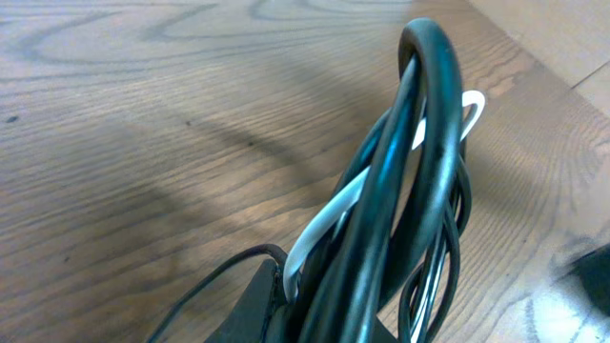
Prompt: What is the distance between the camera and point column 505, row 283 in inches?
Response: 11.5 in

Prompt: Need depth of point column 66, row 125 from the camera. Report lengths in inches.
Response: 9.3 in

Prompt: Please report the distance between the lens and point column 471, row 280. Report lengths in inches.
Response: 11.0 in

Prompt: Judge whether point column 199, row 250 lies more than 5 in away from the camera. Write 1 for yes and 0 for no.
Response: 1

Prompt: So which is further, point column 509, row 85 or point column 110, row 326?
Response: Point column 509, row 85

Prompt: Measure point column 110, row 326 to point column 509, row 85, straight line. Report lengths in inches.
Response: 24.9 in

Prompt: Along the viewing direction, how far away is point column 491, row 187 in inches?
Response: 14.3 in

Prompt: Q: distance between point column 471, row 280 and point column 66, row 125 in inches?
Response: 14.4 in

